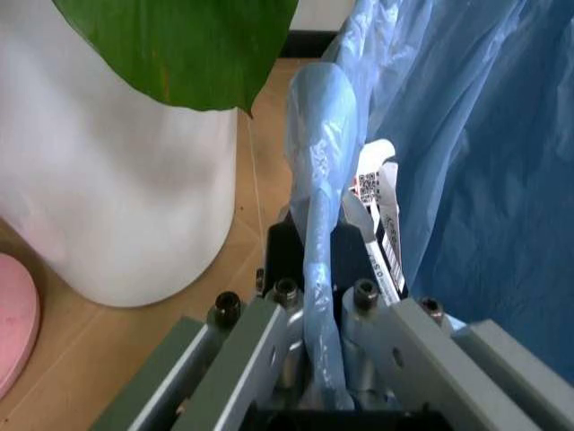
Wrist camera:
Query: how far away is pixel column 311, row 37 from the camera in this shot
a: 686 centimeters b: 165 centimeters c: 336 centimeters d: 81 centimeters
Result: d
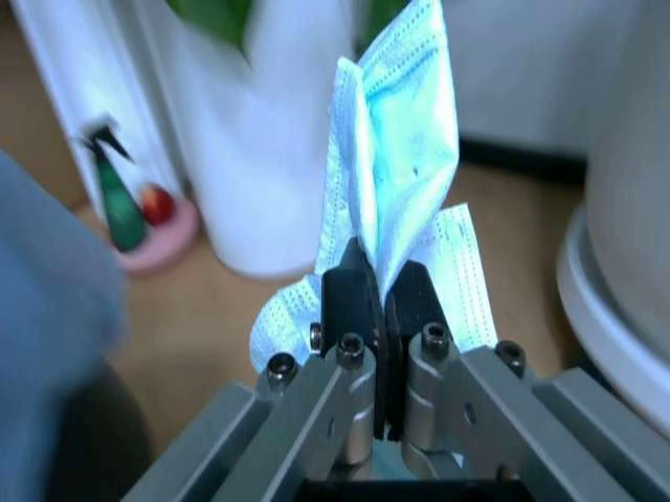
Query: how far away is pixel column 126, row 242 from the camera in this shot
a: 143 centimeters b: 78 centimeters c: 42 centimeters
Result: b
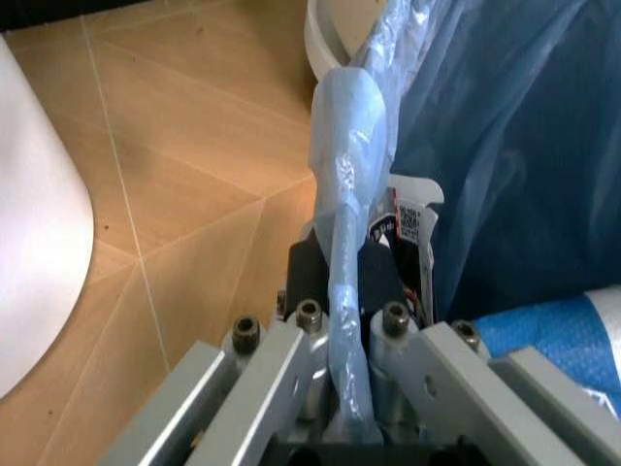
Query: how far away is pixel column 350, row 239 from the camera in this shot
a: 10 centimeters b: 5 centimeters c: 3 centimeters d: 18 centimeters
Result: a
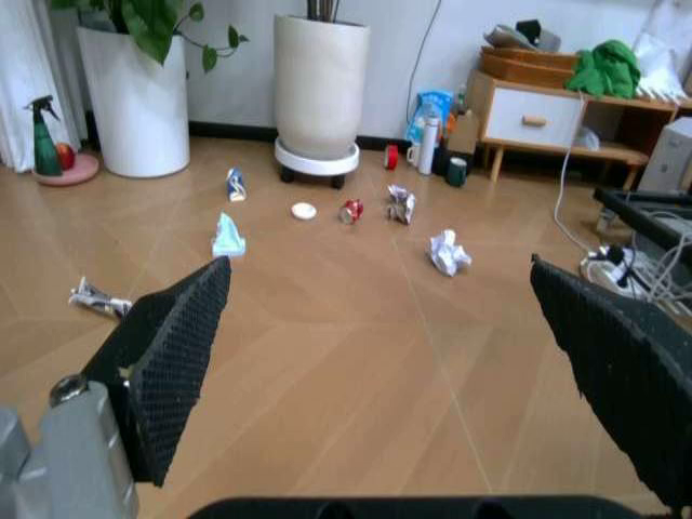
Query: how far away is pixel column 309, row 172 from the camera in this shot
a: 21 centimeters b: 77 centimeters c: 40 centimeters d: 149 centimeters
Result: d
